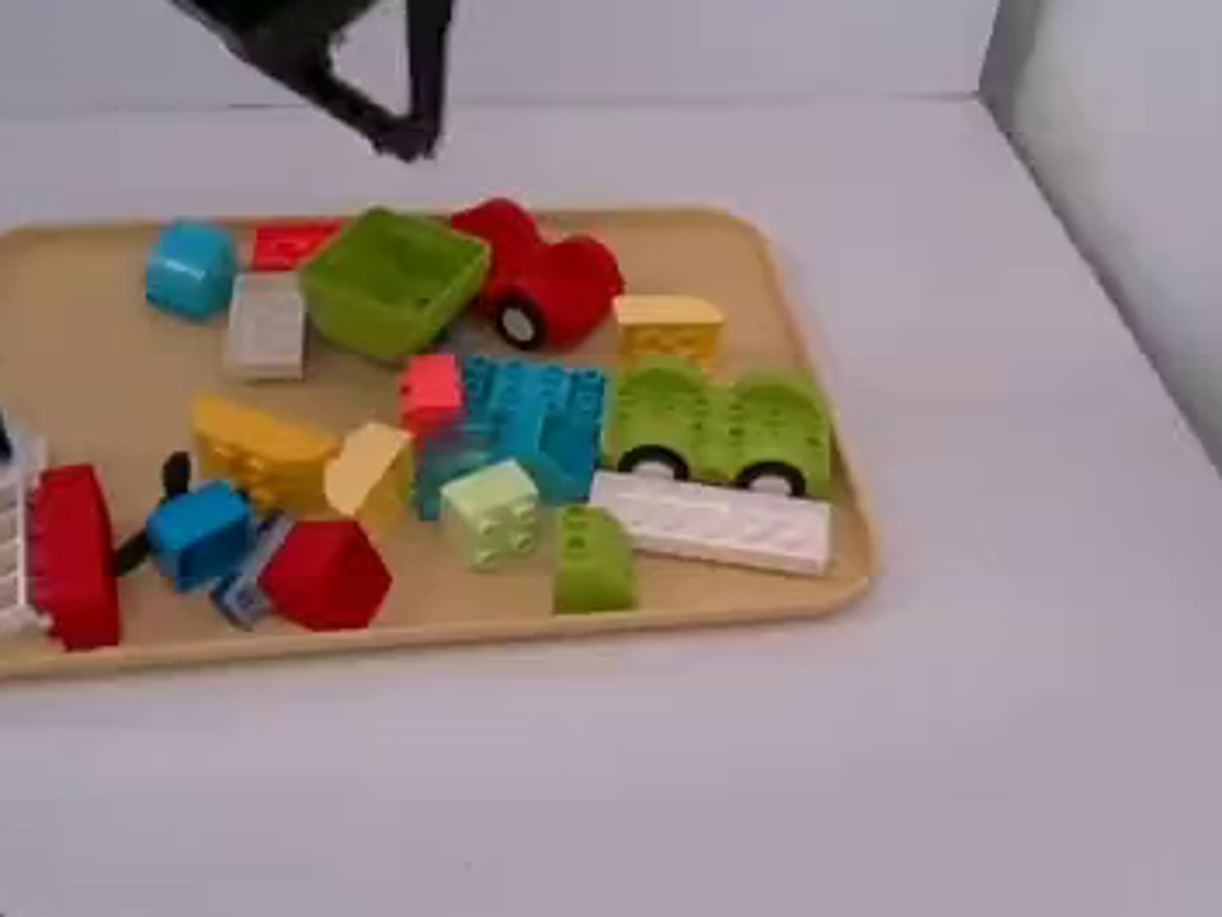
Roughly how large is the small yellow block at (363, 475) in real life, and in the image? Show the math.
Physical size ≈ 3.3 cm
Edge pixels: (324, 475), (411, 475)
Size in the image = 411 − 324 = 87 px
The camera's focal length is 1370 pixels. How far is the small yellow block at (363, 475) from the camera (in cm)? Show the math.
Distance = focal length × physical size ÷ size in the image = 1370 × 3.3 ÷ 87 = 52.0 cm
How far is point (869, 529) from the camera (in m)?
0.551
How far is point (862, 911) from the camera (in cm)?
44.4
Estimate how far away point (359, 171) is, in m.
0.722
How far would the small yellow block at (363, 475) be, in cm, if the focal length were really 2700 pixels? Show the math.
Distance = focal length × physical size ÷ size in the image = 2700 × 3.3 ÷ 87 = 102.4 cm
